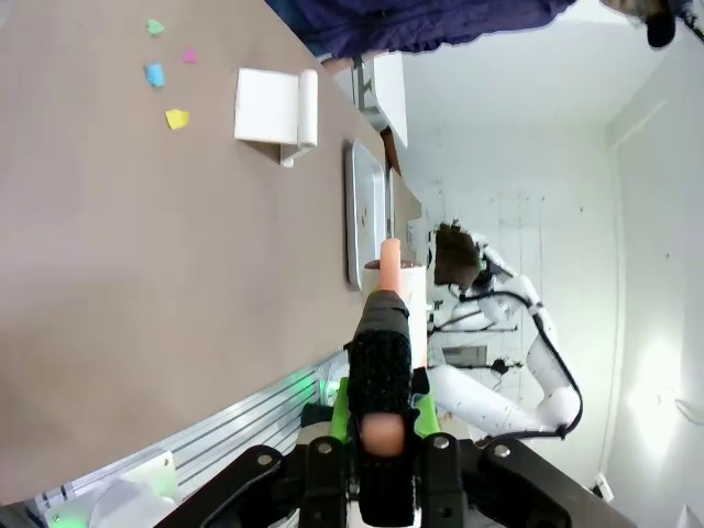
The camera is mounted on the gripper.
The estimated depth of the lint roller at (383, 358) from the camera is 12 centimeters.
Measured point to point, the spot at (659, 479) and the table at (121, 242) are 360 centimeters apart.
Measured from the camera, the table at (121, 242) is 31 centimeters away.
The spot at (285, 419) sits 89 centimeters from the camera.
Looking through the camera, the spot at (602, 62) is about 218 centimeters away.
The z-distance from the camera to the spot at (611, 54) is 206 centimeters.
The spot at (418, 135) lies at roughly 401 centimeters from the camera.
